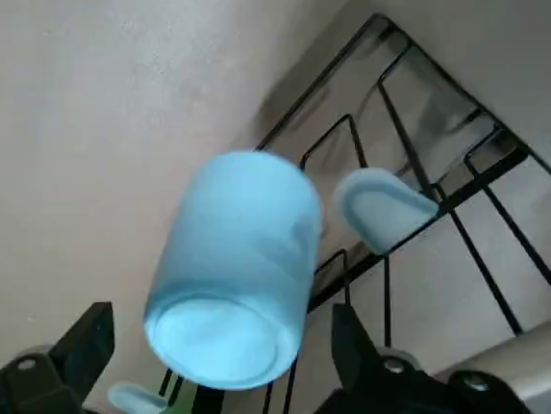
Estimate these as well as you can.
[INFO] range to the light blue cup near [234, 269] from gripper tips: 39 mm.
